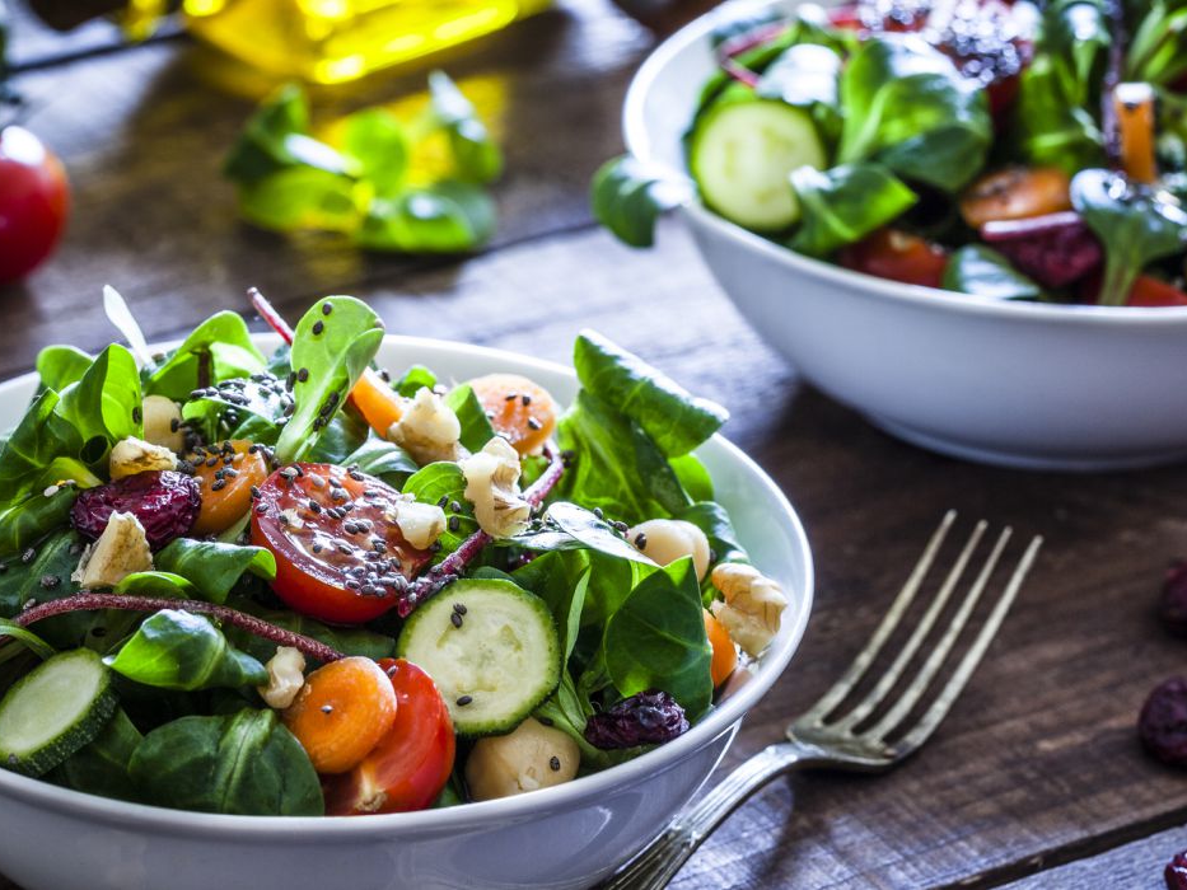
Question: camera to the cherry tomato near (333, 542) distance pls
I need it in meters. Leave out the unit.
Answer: 0.479

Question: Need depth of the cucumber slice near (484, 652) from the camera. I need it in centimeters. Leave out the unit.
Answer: 47.5

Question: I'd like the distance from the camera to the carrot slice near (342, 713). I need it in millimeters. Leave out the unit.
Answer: 457

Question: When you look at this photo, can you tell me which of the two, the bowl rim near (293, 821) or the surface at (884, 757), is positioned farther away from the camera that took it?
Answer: surface at (884, 757)

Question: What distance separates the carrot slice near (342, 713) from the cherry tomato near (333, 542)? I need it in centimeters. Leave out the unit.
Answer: 3.6

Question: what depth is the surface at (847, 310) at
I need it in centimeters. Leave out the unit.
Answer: 63.1

